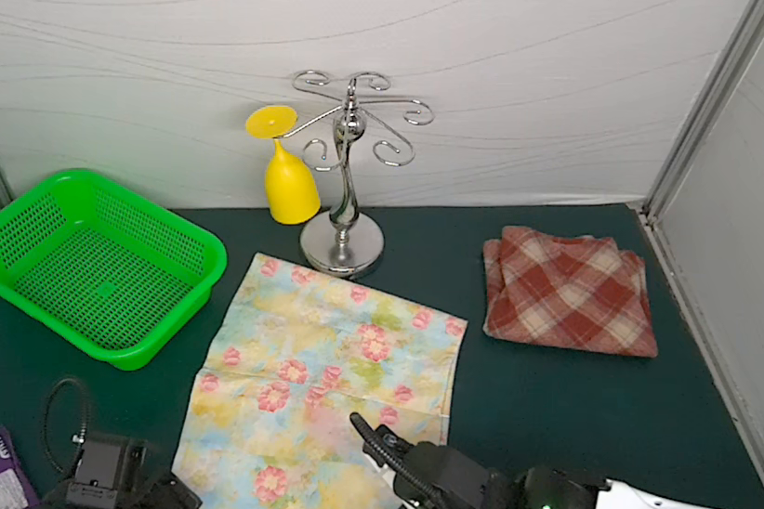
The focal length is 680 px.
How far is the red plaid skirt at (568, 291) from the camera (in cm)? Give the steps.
Edges: (484, 280), (651, 302)
Actual size ≈ 26.2 cm
Apparent size = sqrt((651 - 484)^2 + (302 - 280)^2) = 168 px
Distance from the camera = focal length * actual size / apparent size = 680 * 26.2 / 168 = 106.0 cm
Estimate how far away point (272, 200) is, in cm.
105.4
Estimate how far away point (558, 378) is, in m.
1.027
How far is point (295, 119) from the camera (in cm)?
96.5
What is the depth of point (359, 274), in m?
1.152
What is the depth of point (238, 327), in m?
1.071
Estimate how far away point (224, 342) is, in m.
1.053
